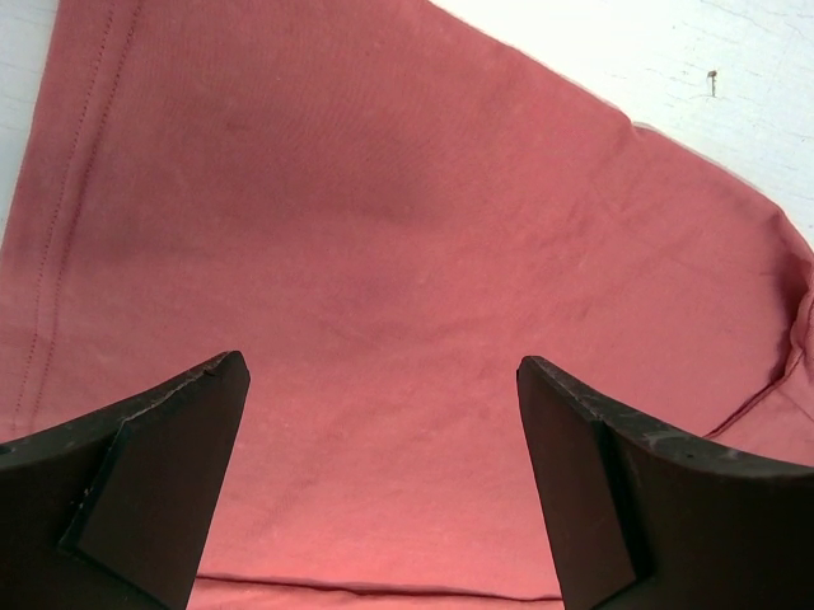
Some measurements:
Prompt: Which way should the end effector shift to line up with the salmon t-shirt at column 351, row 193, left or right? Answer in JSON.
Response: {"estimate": "left"}

